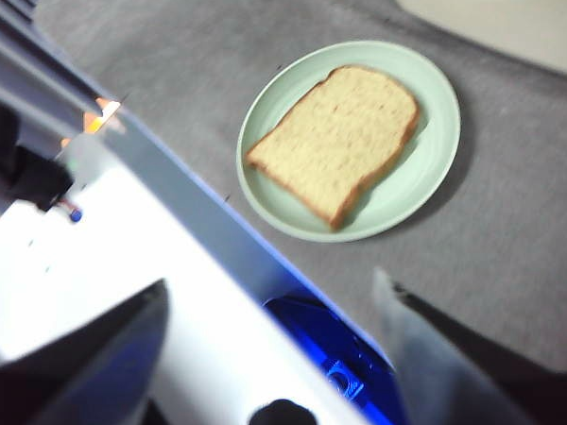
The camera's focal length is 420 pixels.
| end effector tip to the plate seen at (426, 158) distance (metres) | 0.272 |
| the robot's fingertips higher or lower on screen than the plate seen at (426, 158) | lower |
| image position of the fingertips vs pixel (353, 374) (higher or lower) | higher |
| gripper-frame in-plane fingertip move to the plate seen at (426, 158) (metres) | 0.129 to the right, 0.021 down |
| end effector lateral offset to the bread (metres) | 0.060 to the right |
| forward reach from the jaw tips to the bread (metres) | 0.260 |
